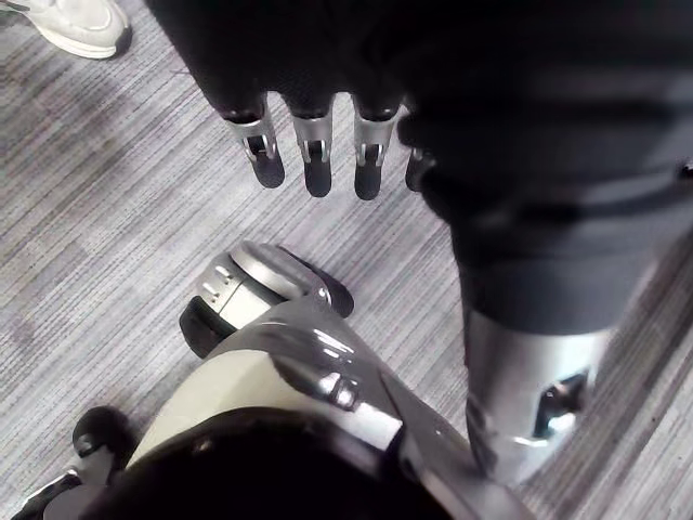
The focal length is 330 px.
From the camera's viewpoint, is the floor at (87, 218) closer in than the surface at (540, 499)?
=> yes
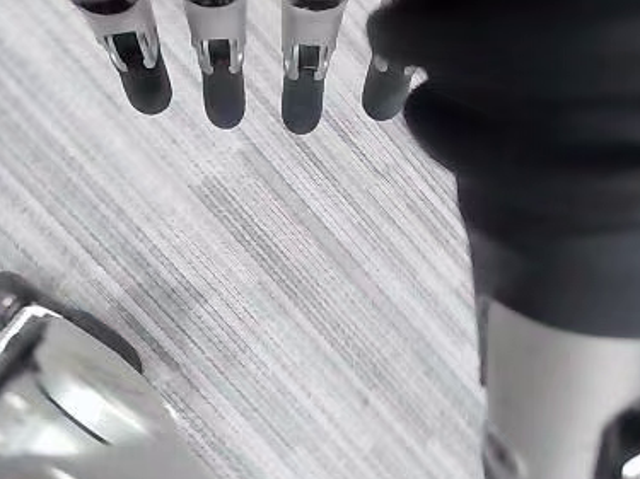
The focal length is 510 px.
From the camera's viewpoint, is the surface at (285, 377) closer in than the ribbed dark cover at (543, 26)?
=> no
